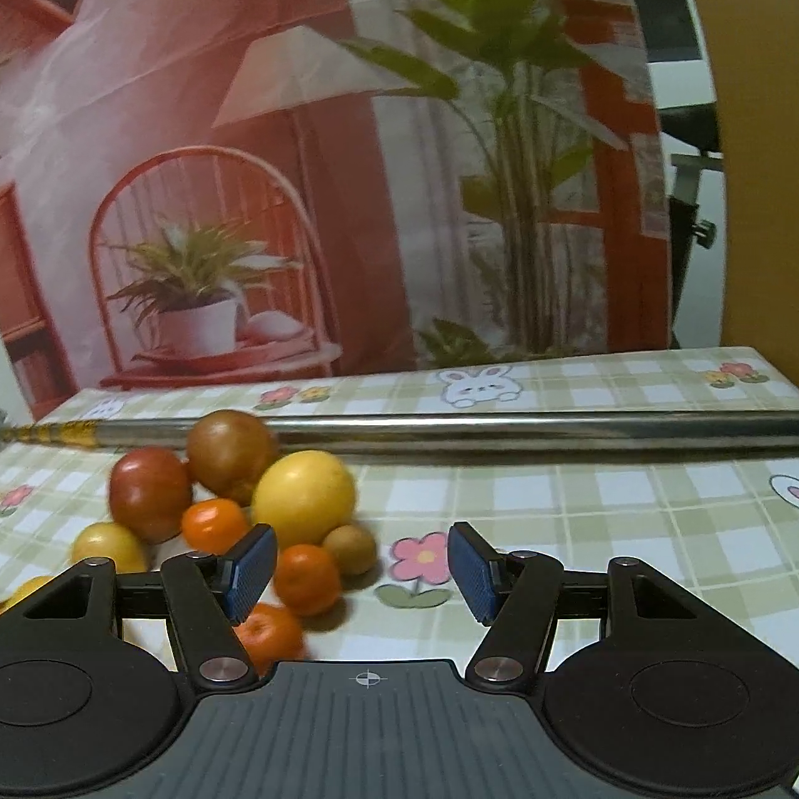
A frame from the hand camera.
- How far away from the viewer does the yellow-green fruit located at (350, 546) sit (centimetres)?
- around 23.0 centimetres
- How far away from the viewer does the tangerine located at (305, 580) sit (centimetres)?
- around 20.7 centimetres
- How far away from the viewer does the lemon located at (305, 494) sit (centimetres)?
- around 24.1 centimetres
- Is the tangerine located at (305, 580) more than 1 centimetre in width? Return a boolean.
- true
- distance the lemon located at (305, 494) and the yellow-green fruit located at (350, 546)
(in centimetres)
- around 3.6 centimetres
